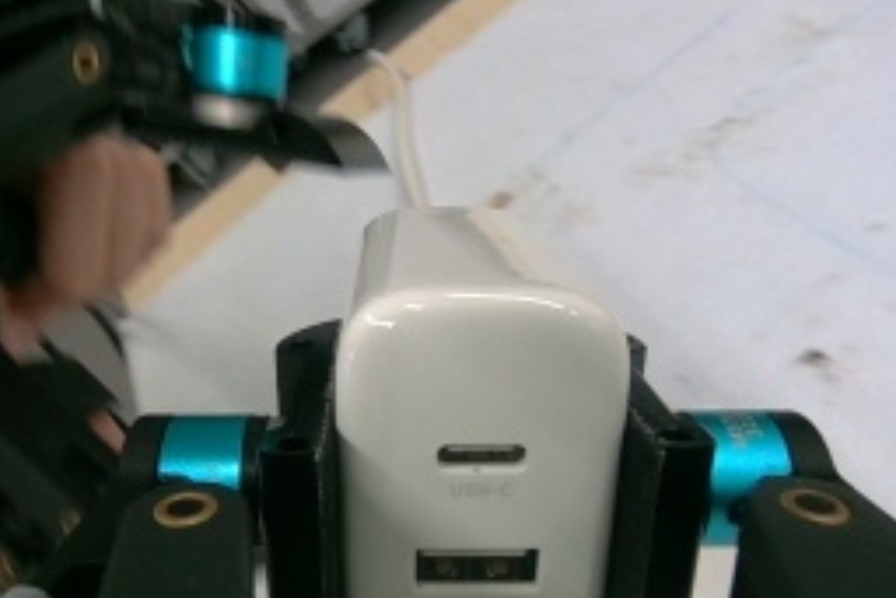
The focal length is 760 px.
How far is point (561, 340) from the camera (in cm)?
7.6
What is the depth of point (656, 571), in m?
0.079
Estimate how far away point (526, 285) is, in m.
0.076
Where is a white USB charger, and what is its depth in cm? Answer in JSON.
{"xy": [474, 375], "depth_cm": 7.7}
